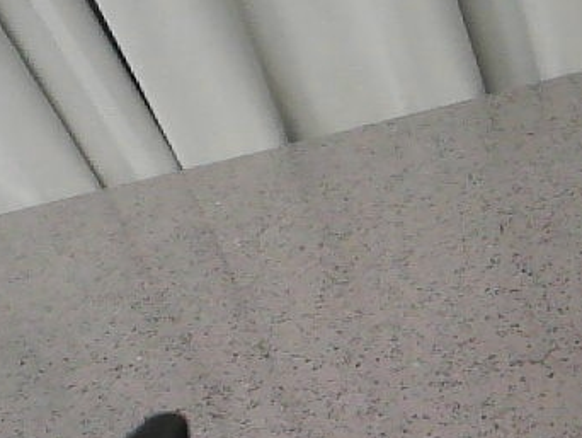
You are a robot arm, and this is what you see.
(1) Range to pixel (436, 386)? A rough figure will do. Don't use digits.
Solution: Forty centimetres.
(2) Next, the distance between pixel (516, 237) and pixel (436, 386). A rough figure will do. Don't use digits.
Solution: Twelve centimetres.
(3) Give me the depth of pixel (63, 374). A rough figure will do. Don't use digits.
Solution: Fifty-three centimetres.
